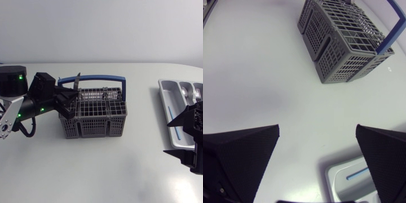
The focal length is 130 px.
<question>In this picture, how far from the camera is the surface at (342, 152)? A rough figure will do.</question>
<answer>It's 24 cm away.</answer>
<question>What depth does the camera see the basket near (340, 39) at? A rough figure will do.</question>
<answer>18 cm or so.</answer>
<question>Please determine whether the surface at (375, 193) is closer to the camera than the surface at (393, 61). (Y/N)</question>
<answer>Y</answer>
